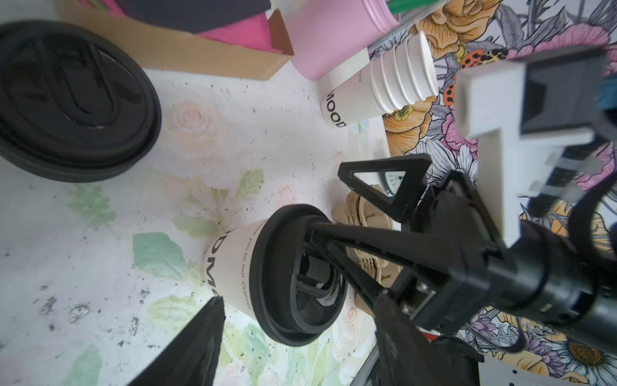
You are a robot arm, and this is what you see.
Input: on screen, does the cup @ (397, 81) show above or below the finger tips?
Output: Above.
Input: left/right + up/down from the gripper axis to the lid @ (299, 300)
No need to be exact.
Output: Left by 2 millimetres, down by 29 millimetres.
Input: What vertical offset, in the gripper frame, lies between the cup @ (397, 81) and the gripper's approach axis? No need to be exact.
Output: Up by 75 millimetres.
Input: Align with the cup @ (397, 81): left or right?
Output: Right.
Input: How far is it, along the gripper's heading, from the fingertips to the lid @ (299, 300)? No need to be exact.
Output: ~26 millimetres.
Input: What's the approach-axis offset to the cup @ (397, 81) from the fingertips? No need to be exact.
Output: ~282 millimetres.
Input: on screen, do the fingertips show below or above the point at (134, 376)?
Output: Above.
